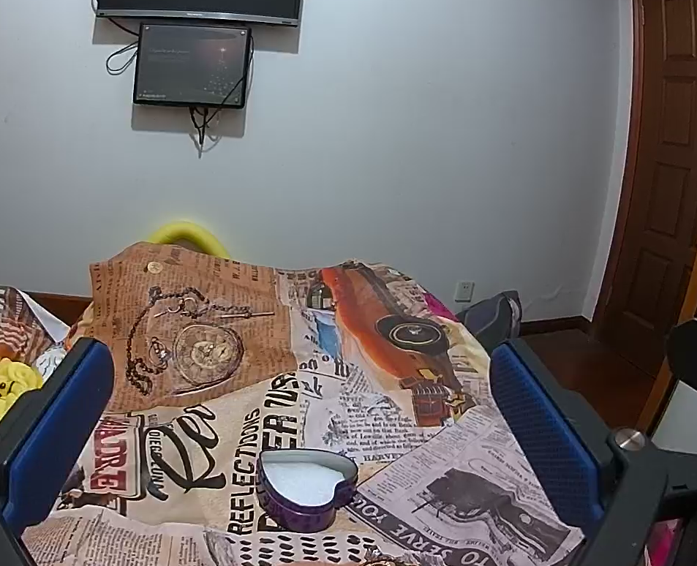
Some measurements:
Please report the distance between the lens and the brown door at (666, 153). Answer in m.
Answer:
1.70
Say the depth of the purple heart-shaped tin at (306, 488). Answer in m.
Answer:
0.41
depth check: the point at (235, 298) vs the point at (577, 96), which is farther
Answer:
point at (577, 96)
